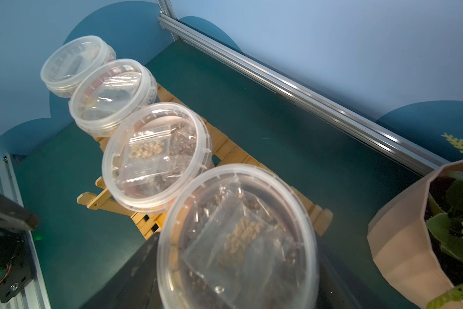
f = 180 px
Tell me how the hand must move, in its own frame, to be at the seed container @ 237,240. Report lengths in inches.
It's 0.2 inches to the right, 0.4 inches up and 0.2 inches back.
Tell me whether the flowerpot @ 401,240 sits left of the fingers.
No
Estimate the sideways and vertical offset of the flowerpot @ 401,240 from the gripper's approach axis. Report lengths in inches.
In gripper coordinates, pointing the fingers straight at the flowerpot @ 401,240 calls for a shift of 9.2 inches to the right and 5.2 inches down.
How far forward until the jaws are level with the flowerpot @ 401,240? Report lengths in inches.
Approx. 3.9 inches.
